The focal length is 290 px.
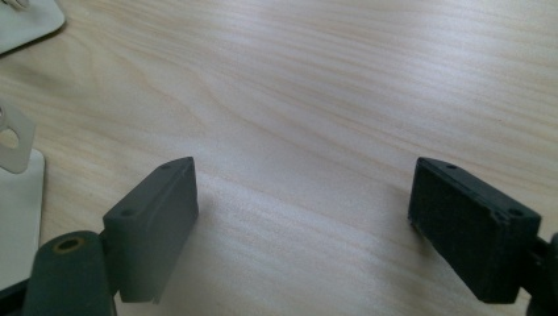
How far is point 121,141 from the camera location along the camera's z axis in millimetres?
122

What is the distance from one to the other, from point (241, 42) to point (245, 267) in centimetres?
11.2

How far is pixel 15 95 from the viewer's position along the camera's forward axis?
0.440 feet

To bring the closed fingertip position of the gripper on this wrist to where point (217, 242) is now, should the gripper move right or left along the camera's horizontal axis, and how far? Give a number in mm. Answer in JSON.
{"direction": "left", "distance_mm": 30}

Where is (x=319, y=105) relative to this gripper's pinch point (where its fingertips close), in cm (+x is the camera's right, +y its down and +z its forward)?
(1.0, -3.0, 1.8)

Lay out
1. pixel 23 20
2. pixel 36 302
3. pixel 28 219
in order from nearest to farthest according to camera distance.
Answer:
pixel 36 302 → pixel 28 219 → pixel 23 20

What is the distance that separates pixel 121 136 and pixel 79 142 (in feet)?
0.06

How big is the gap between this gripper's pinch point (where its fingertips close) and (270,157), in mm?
15

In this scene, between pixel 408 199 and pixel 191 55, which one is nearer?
pixel 408 199

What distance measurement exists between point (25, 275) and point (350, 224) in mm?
111

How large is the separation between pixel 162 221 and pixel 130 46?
12.0 centimetres

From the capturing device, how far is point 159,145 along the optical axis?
0.397ft

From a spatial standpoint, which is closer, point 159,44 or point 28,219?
point 28,219

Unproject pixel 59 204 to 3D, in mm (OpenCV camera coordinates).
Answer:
(-83, 18, 108)

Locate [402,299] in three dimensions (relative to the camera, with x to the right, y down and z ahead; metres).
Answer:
(0.040, 0.046, 0.093)

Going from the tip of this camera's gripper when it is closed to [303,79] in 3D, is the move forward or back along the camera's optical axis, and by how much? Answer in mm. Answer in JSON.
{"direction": "forward", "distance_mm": 26}

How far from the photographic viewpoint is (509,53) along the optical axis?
146 mm

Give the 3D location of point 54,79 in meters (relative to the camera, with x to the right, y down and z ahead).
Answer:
(-0.110, -0.038, 0.139)

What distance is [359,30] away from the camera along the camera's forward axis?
155 mm

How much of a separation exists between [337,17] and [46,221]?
167 mm

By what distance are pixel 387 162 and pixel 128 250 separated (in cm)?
9.6

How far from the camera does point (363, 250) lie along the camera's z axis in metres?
0.10

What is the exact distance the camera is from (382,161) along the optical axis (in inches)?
4.61

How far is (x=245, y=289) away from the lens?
0.09 meters

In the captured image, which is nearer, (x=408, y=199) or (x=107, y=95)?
(x=408, y=199)

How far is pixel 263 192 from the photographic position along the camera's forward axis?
0.363ft

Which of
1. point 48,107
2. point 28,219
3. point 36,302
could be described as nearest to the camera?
point 36,302
